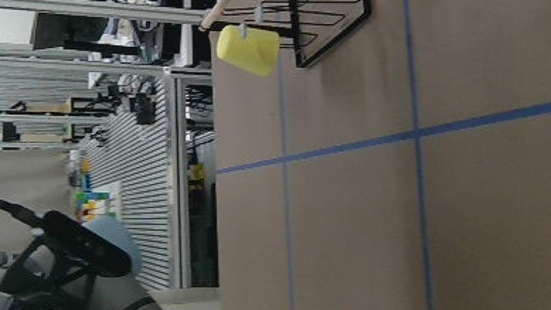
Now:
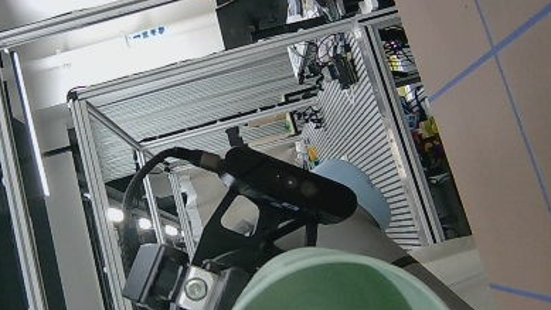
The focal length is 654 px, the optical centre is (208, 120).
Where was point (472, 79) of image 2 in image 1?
[258, 174]
